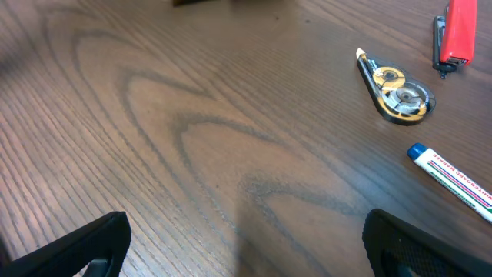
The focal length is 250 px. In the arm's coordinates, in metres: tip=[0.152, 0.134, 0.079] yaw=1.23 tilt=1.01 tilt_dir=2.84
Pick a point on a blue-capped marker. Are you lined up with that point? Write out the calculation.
Blue-capped marker: at (460, 185)
Where the gripper would land if it went straight down: (250, 260)
Error right in the image ~ 0.153 m
Error up in the image ~ 0.048 m
Image right, in the arm's axes = (cos(yaw), sin(yaw)) = (cos(1.23), sin(1.23)) = (0.334, 0.942)
Image up, in the arm's axes = (-sin(yaw), cos(yaw)) = (-0.942, 0.334)
Move = error right * image right + error up * image up = 0.153 * (0.334, 0.942) + 0.048 * (-0.942, 0.334) = (0.006, 0.160) m
Target = tip + move = (0.152, 0.134) + (0.006, 0.160) = (0.158, 0.294) m
Distance to move = sqrt(0.006**2 + 0.160**2) = 0.160 m
Lined up (within 0.02 m)? 0.160 >= 0.02, so no
